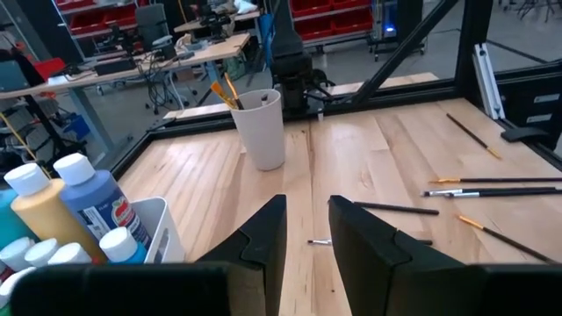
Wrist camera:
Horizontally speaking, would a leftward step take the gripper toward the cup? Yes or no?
Yes
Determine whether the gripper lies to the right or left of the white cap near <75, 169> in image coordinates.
right
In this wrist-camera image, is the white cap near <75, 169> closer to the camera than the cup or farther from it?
closer
